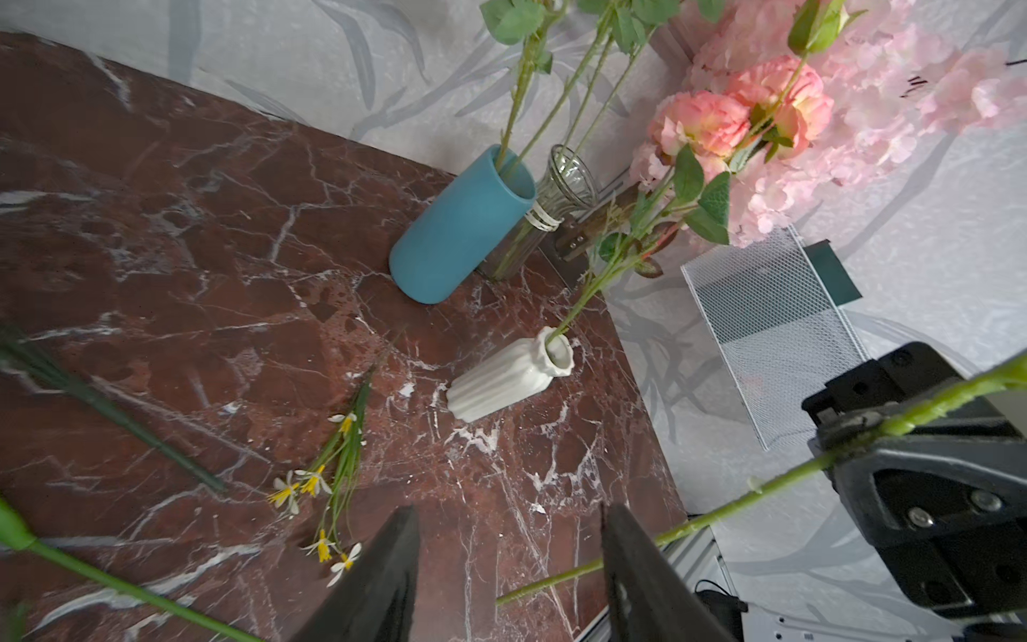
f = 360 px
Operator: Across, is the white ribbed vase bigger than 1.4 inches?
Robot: yep
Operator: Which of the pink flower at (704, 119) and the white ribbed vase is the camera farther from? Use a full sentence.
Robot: Looking at the pink flower at (704, 119) and the white ribbed vase, the one further back is the white ribbed vase.
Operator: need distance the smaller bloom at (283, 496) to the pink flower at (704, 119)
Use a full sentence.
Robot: As the crow flies, the smaller bloom at (283, 496) to the pink flower at (704, 119) is 17.5 inches.
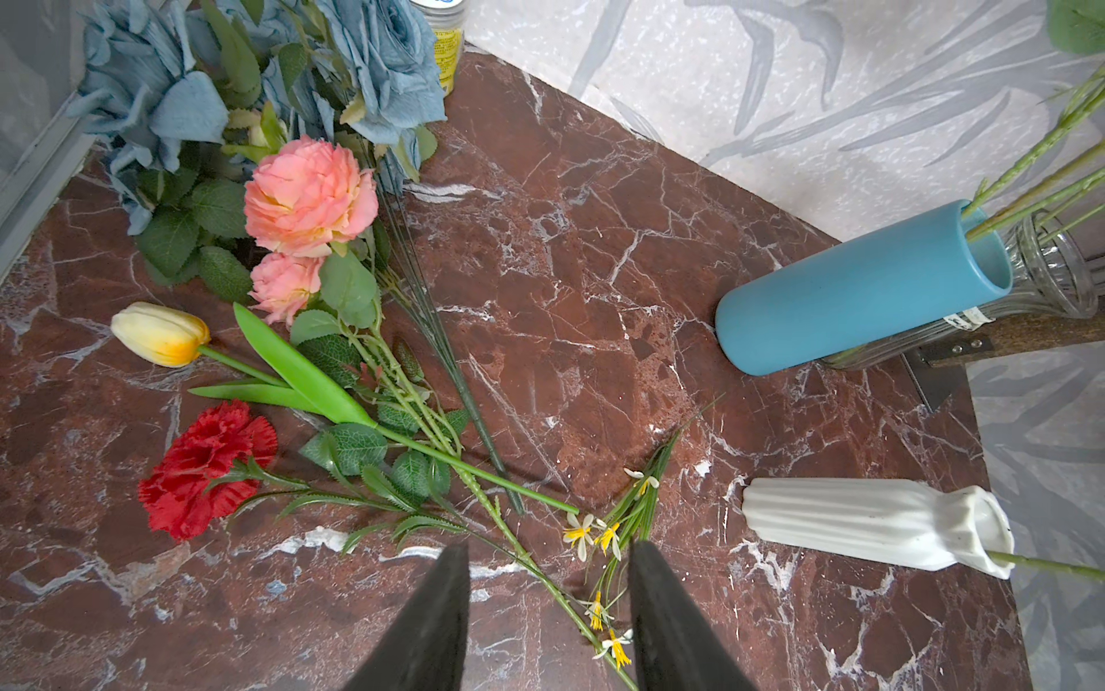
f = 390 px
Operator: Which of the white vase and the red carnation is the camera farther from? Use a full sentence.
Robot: Looking at the white vase and the red carnation, the one further back is the white vase.
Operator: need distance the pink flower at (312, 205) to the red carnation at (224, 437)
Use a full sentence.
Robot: As the crow flies, the pink flower at (312, 205) to the red carnation at (224, 437) is 5.2 inches.
